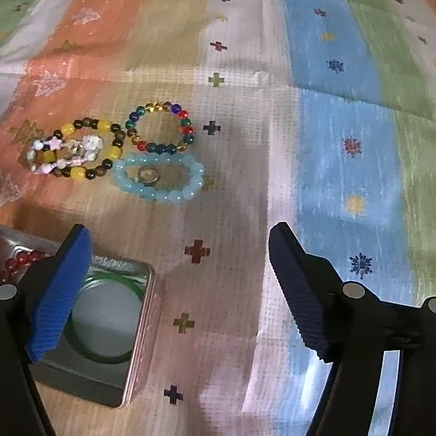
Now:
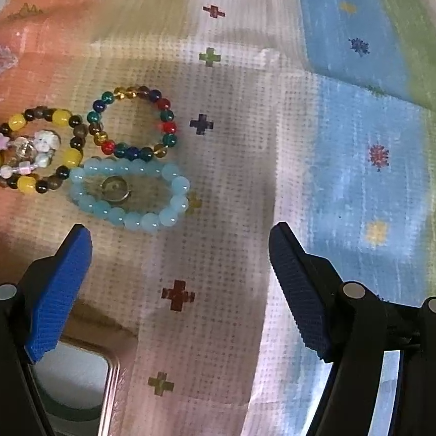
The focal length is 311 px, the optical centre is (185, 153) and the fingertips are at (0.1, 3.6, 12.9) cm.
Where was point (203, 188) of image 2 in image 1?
[214, 171]
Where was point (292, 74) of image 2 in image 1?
[279, 89]
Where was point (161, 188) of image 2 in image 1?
[182, 172]
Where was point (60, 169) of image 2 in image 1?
[105, 161]
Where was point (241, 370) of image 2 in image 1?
[249, 307]
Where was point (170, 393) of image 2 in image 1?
[192, 330]
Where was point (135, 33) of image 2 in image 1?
[159, 64]
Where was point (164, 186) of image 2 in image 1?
[185, 171]
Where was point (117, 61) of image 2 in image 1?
[146, 84]
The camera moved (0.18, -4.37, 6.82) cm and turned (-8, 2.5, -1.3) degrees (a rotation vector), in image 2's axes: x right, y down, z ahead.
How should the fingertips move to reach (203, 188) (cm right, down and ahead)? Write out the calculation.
In image 1: (214, 171)
Lens distortion: small
With the camera's turn undone = (214, 171) rotated by (8, -2.5, 1.3) degrees = (200, 128)
Parallax in y = 128 − 188 = -60 px
Pixels from centre = 128 − 153 = -25 px
Depth = (focal length × move down − pixels from centre × move ahead) ÷ parallax = (311 × (-4.37) − (-25) × 6.82) ÷ (-60) = (-1359.07 − (-170.5)) ÷ (-60) = -1188.57 ÷ (-60) = 19.8 cm
Right of the camera = (x − centre x) × depth ÷ focal length = (203 − 185) × 19.8 ÷ 311 = 1.1 cm
Down from the camera = (y − centre y) × depth ÷ focal length = (188 − 153) × 19.8 ÷ 311 = 2.2 cm
From the fingertips = (right, down, depth) − fingertips = (1.1, 2.2, 19.8) − (0.1, 3.6, 12.9) = (1.0, -1.4, 6.9) cm
If I closed now, would that point be between the fingertips? no
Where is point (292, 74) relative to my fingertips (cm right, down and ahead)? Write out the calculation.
In image 1: (279, 89)
Lens distortion: significant, but it mostly cancels in the depth
With the camera's turn undone = (279, 89) rotated by (8, -2.5, 1.3) degrees = (270, 45)
Parallax in y = 45 − 74 = -29 px
Pixels from centre = 45 − 153 = -108 px
Depth = (focal length × move down − pixels from centre × move ahead) ÷ parallax = (311 × (-4.37) − (-108) × 6.82) ÷ (-29) = (-1359.07 − (-736.56)) ÷ (-29) = -622.51 ÷ (-29) = 21.5 cm
Right of the camera ≈ 7.9 cm
Down from the camera ≈ -5.8 cm
From the fingertips = (right, down, depth) − fingertips = (7.9, -5.8, 21.5) − (0.1, 3.6, 12.9) = (7.8, -9.4, 8.6) cm
If I closed now, would that point be between the fingertips? no
